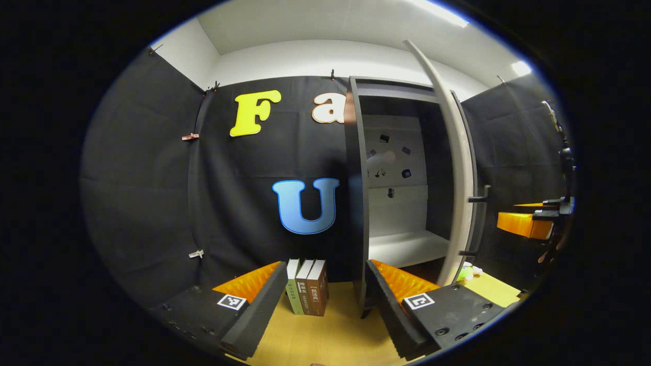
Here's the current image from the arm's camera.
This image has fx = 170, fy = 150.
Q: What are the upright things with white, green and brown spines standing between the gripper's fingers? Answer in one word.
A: Books
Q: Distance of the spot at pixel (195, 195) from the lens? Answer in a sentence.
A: Its depth is about 64.4 centimetres.
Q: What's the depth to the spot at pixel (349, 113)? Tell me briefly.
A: Maybe 49.4 centimetres.
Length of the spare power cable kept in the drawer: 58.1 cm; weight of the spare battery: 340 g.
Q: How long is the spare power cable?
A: 58.1 cm
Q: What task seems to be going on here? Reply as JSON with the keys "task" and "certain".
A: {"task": "reaching toward the upright books with a gripper, perhaps to pick one up", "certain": false}
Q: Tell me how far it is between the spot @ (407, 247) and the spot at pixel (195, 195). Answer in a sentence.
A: My estimate is 98.0 centimetres.
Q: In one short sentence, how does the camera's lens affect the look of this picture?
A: It's a round fisheye view with curved edges and black corners.
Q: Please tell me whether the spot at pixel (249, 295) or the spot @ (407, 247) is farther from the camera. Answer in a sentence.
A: It would be the spot @ (407, 247).
